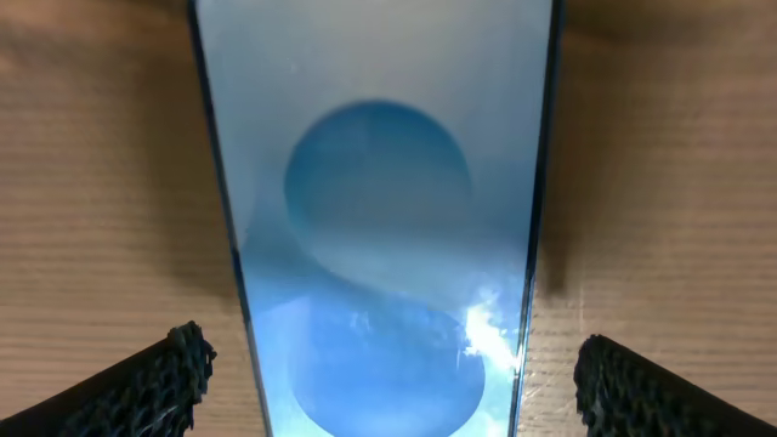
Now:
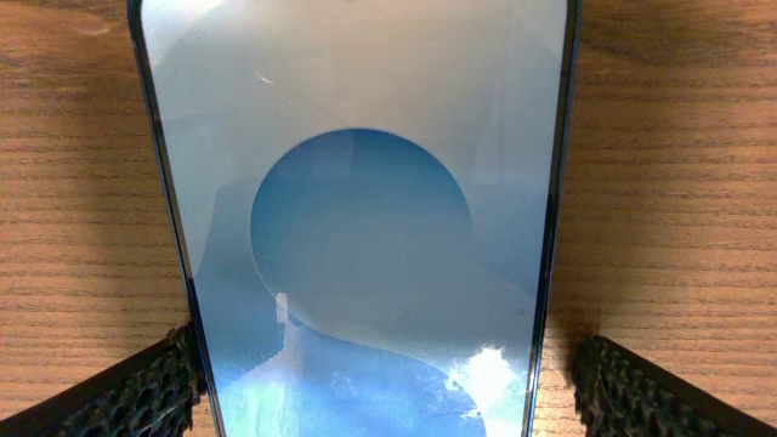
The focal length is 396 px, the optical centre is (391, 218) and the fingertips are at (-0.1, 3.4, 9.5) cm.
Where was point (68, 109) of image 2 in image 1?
[134, 90]
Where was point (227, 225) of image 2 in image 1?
[266, 197]
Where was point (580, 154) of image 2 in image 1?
[562, 117]
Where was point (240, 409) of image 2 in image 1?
[275, 355]
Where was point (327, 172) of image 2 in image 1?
[347, 143]
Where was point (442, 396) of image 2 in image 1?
[446, 334]
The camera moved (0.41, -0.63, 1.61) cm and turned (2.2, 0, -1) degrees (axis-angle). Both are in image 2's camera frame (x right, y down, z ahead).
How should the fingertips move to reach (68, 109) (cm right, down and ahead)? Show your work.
Match in image 1: (134, 90)
Lens distortion: small
Without the rotation = (134, 90) rotated by (-2.2, 0, 1) degrees = (139, 102)
Shift in x = 139 - 68 = 71 px
Pixels from centre = 139 - 391 = -252 px
Depth = (focal length * move right - pixels from centre * move ahead) / shift = (396 * 0.41 - (-252) * 1.61) / 71 = (162.36 - (-405.72)) / 71 = 568.08 / 71 = 8.0 cm
Right of the camera = (x - centre x) * depth / focal length = (68 - 391) * 8.0 / 396 = -6.5 cm
Down from the camera = (y - centre y) * depth / focal length = (109 - 218) * 8.0 / 396 = -2.2 cm
From the fingertips = (right, down, depth) - fingertips = (-6.5, -2.2, 8.0) - (-0.1, 3.4, 9.5) = (-6.4, -5.6, -1.5) cm
Between the fingers? no
